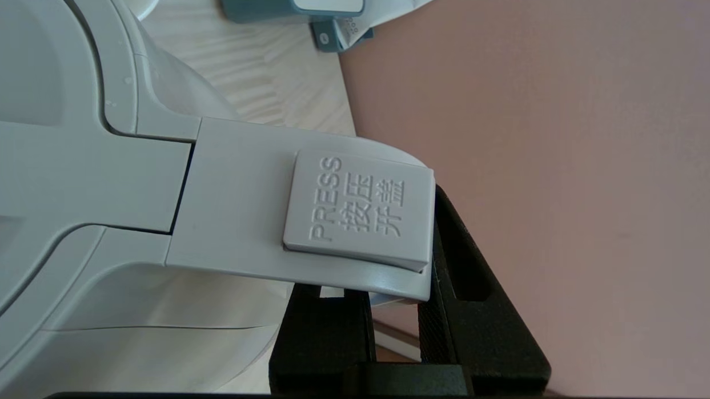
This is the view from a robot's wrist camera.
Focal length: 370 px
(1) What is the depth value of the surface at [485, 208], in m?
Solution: roughly 0.536 metres
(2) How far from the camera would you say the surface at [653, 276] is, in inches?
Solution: roughly 18.4 inches
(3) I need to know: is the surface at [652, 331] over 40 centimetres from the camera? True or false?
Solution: true
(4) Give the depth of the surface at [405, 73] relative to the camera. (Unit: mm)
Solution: roughly 476 millimetres
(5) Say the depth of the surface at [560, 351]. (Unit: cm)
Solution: roughly 63.1 centimetres
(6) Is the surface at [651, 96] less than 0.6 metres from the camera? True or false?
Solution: true
